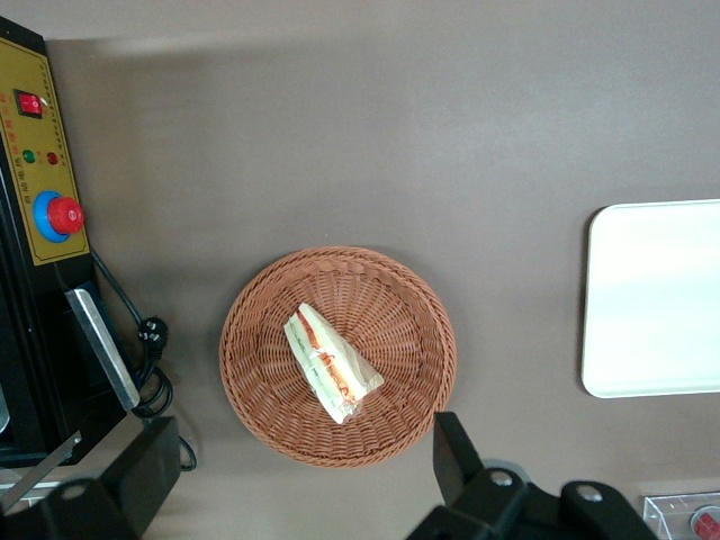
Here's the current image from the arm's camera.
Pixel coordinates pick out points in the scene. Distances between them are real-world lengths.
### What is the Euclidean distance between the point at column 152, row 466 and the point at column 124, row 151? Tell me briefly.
Estimated: 52.2 centimeters.

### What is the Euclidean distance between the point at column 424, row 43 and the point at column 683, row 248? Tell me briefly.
Estimated: 42.1 centimeters.

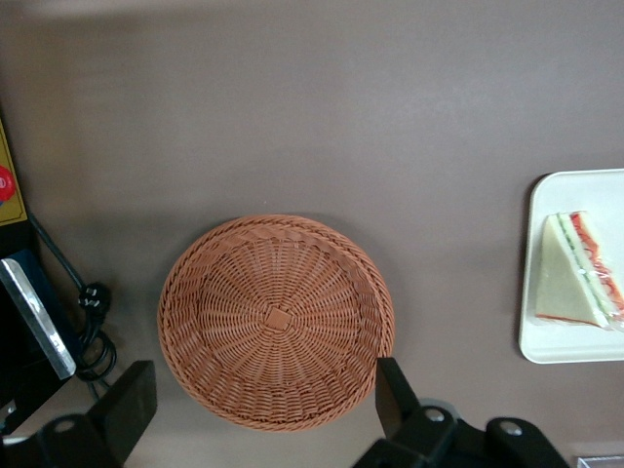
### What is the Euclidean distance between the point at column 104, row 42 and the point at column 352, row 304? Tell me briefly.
Estimated: 44.0 centimeters.

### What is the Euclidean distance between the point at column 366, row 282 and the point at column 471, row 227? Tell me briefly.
Estimated: 16.0 centimeters.

